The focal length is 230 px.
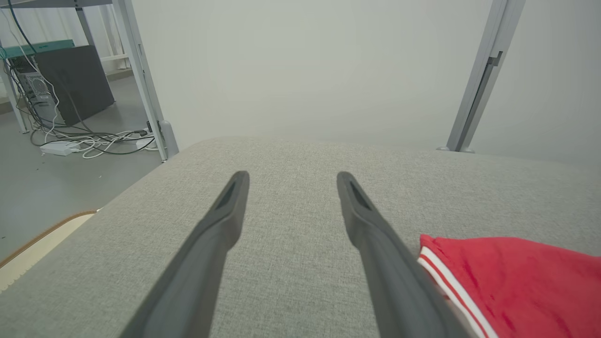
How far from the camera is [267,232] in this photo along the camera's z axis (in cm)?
23.3

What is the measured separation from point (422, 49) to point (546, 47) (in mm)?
277

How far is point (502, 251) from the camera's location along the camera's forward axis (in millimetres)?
172

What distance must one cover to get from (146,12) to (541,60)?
1.086 meters

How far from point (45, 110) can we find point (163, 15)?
5.234 feet

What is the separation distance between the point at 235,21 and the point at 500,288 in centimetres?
75.9

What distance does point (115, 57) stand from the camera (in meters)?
2.626

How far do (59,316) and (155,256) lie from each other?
3.07 inches

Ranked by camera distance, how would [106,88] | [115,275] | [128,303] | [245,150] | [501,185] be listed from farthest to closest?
[106,88], [245,150], [501,185], [115,275], [128,303]

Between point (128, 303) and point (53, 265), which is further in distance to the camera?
point (53, 265)

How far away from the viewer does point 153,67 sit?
0.793 m

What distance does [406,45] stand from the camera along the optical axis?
22.54 inches

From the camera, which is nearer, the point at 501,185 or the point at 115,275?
the point at 115,275

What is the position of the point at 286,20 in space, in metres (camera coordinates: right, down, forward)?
(-0.037, -0.376, 0.612)

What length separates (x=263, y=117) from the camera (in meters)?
0.777

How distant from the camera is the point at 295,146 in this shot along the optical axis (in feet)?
1.368

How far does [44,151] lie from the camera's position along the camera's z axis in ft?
4.348

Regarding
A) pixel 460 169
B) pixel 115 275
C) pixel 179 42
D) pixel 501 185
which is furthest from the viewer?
pixel 179 42

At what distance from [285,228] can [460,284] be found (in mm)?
151

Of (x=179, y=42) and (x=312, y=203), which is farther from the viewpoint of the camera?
(x=179, y=42)

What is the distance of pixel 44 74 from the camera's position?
4.509ft

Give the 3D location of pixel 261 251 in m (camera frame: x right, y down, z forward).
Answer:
(-0.036, 0.083, 0.213)

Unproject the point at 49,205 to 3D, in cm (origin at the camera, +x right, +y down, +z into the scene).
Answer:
(-105.9, 18.6, 92.3)
